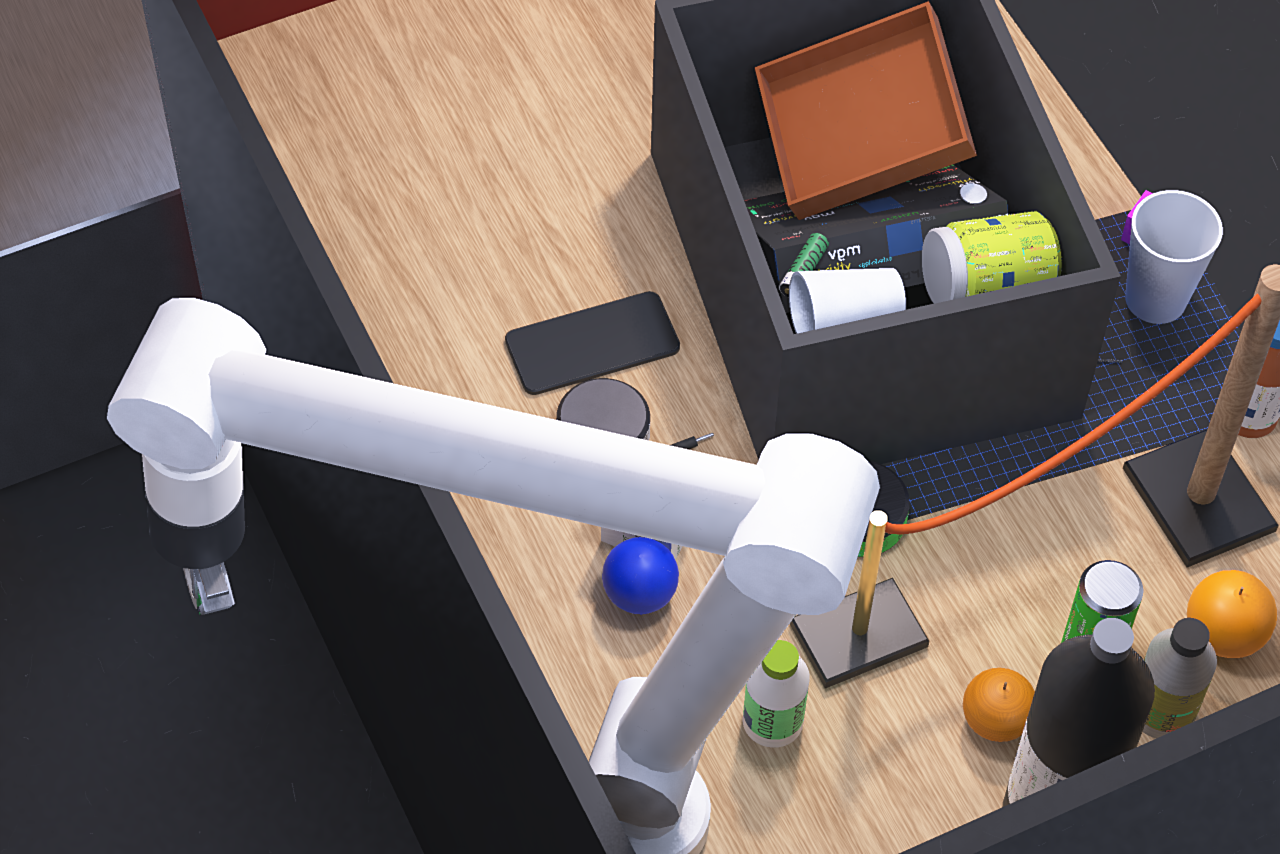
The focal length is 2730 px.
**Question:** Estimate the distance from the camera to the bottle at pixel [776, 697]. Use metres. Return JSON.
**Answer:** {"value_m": 2.25}

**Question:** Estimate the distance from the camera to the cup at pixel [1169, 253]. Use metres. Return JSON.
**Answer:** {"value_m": 2.56}

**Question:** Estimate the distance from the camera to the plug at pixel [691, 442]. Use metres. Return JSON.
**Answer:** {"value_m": 2.47}

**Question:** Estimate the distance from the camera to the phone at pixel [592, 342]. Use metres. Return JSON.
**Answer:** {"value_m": 2.53}

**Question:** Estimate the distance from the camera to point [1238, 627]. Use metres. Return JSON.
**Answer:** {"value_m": 2.32}

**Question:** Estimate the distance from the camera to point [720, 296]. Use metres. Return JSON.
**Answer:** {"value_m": 2.48}

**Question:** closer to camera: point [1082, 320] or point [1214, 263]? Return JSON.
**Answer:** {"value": "point [1082, 320]"}

